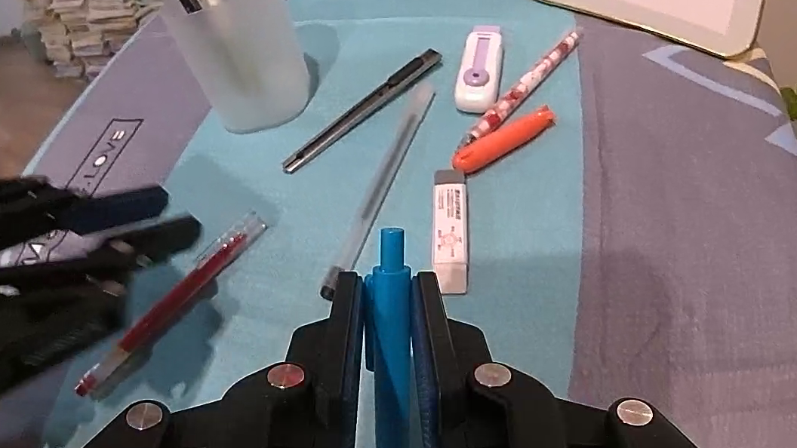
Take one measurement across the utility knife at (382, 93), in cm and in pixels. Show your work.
Physical span ≈ 12.7 cm
Opposite edges: (281, 169), (439, 52)
Span in pixels = √((439 - 281)² + (169 - 52)²) = 197 px
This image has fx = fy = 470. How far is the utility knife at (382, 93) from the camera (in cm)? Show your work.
Depth = focal length · physical span / span in pixels = 470 · 12.7 / 197 = 30.3 cm
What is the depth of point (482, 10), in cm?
34.1
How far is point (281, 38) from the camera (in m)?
0.267
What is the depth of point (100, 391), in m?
0.190
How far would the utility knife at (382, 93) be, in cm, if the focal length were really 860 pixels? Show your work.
Depth = focal length · physical span / span in pixels = 860 · 12.7 / 197 = 55.4 cm
